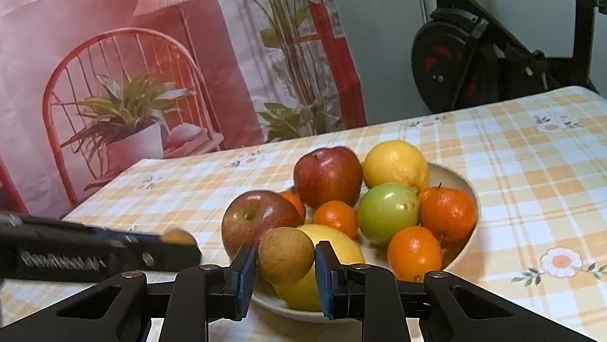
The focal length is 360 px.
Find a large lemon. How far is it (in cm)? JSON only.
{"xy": [391, 161], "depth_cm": 28.0}
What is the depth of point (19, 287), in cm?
37.4
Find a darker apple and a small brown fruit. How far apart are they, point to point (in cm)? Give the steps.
Darker apple: at (326, 174), depth ≈ 29.1 cm
Small brown fruit: at (287, 250), depth ≈ 13.5 cm
Offset in the image plane ≈ 4.2 cm
Depth offset = 29.1 − 13.5 = 15.6 cm
Distance = √(offset in the image plane² + depth offset²) = √(4.2² + 15.6²) = 16.2 cm
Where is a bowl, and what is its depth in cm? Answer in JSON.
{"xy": [266, 298], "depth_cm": 22.6}
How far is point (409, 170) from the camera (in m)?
0.27
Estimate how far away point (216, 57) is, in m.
0.87
